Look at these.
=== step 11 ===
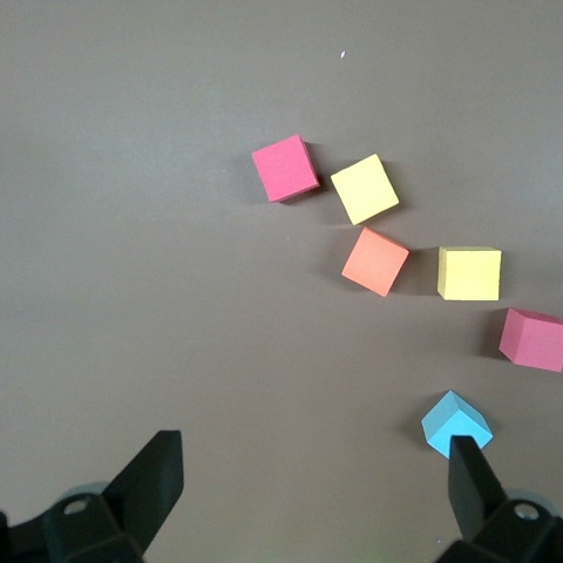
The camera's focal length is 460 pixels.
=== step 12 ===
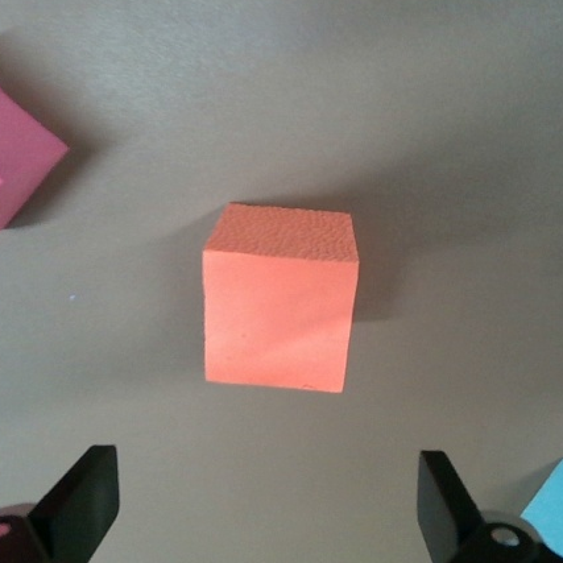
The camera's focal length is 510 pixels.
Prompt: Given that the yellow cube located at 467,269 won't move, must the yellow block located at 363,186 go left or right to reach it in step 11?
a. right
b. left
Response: a.

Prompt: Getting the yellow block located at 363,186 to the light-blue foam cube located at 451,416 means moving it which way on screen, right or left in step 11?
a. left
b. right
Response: b.

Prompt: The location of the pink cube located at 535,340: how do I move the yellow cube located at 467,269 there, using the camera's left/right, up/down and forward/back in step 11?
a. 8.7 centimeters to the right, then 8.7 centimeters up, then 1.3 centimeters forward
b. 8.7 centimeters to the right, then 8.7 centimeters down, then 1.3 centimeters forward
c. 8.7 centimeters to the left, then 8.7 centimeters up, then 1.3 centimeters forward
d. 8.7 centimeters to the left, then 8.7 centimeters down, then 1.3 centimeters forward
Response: b.

